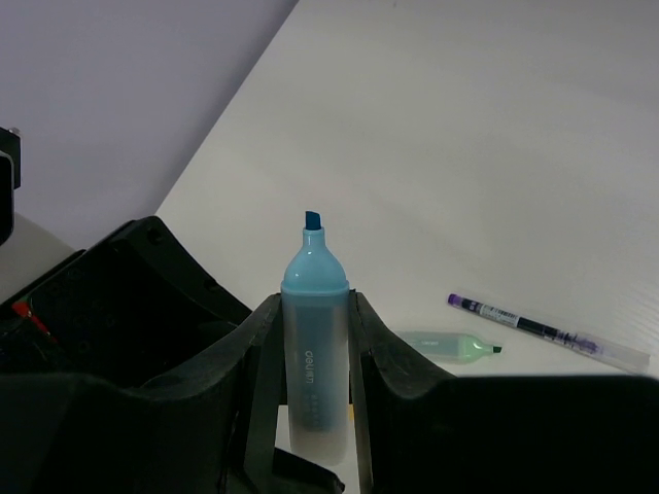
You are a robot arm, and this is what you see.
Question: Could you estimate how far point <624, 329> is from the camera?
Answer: 281 millimeters

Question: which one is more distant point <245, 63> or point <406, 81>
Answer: point <245, 63>

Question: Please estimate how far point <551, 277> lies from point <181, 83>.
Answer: 532 millimeters

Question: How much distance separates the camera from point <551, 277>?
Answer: 315 millimeters

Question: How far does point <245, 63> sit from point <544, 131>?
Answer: 454 millimeters

